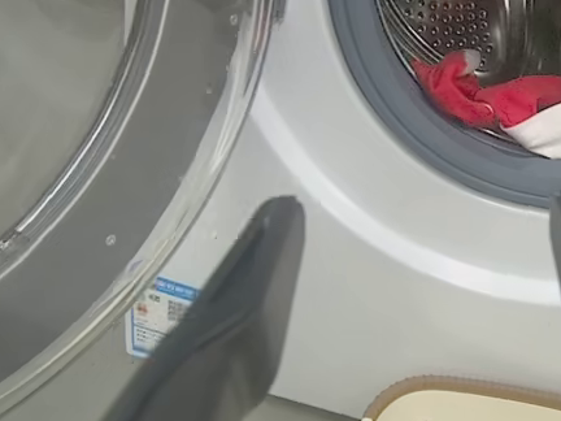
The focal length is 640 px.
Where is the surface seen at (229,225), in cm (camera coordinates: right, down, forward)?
(-3.8, 1.1, 52.3)

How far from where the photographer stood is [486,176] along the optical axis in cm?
45.6

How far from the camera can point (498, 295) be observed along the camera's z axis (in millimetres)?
488

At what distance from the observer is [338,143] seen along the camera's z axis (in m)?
0.471

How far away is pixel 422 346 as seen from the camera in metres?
0.545

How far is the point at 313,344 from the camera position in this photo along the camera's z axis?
586 millimetres

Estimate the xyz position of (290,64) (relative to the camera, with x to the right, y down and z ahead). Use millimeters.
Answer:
(6, -101, 445)

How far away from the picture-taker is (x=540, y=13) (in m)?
0.640

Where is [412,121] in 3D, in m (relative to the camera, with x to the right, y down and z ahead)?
(0.093, -0.062, 0.450)

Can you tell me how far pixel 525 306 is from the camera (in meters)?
0.484

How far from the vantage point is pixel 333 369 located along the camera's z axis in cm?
59.9

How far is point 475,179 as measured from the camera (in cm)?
45.6
